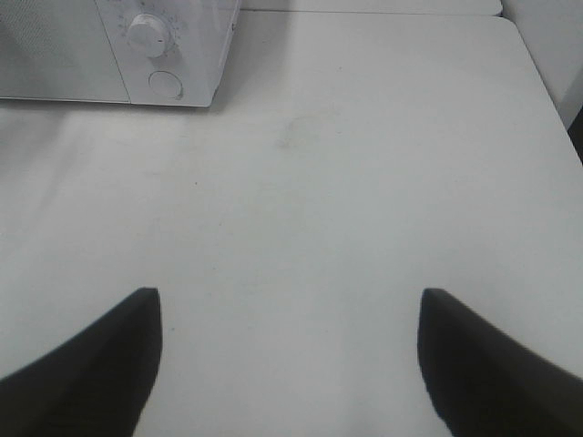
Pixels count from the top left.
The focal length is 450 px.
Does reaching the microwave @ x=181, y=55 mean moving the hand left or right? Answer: left
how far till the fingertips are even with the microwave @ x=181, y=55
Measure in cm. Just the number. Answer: 38.7
